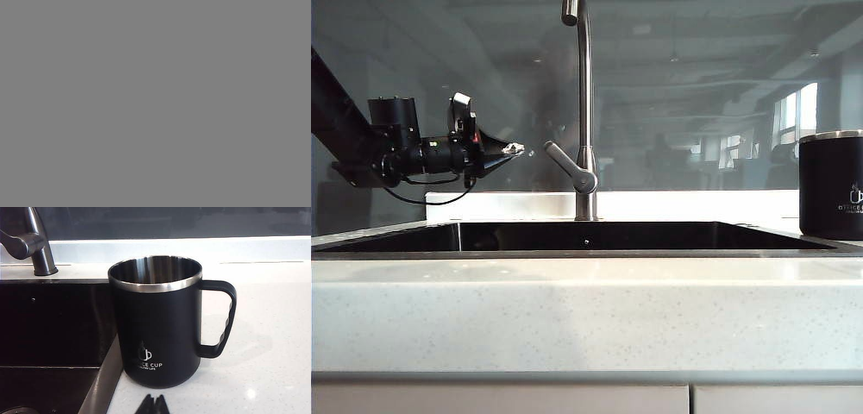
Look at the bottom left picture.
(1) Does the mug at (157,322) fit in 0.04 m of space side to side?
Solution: No
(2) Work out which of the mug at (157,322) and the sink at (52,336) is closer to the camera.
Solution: mug
